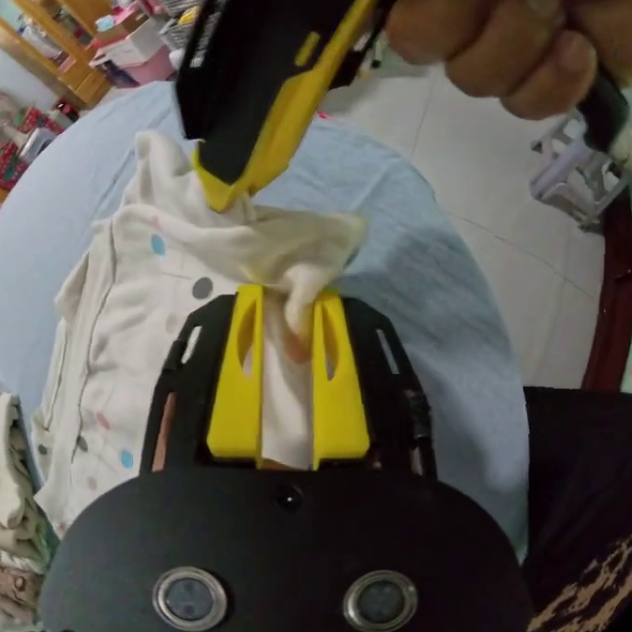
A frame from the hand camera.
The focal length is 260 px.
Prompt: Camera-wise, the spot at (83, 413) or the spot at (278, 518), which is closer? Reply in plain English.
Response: Of the spot at (83, 413) and the spot at (278, 518), the one in front from the camera's view is the spot at (278, 518).

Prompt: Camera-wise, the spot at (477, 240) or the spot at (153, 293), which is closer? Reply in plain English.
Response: Of the spot at (477, 240) and the spot at (153, 293), the one in front from the camera's view is the spot at (153, 293).

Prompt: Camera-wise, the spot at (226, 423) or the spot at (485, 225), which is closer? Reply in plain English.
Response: Of the spot at (226, 423) and the spot at (485, 225), the one in front from the camera's view is the spot at (226, 423).

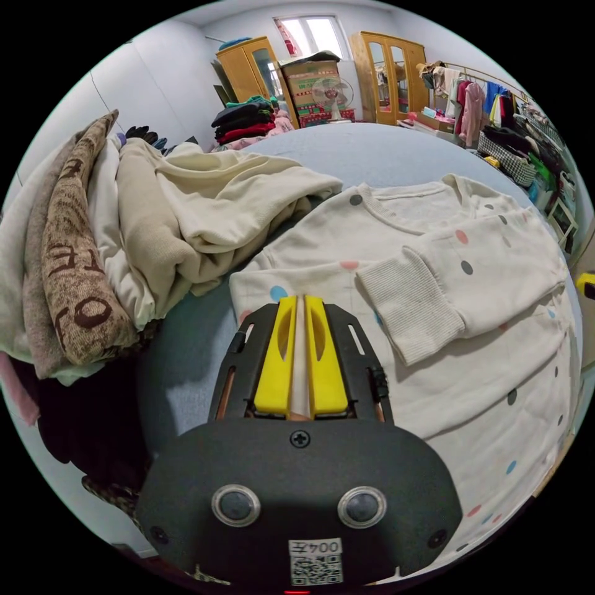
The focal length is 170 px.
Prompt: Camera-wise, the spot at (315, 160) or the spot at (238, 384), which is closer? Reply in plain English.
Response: Of the spot at (315, 160) and the spot at (238, 384), the one in front from the camera's view is the spot at (238, 384).

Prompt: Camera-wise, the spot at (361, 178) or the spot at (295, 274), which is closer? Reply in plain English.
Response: Of the spot at (361, 178) and the spot at (295, 274), the one in front from the camera's view is the spot at (295, 274).

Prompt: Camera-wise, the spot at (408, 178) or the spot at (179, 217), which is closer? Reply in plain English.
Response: Of the spot at (408, 178) and the spot at (179, 217), the one in front from the camera's view is the spot at (179, 217).

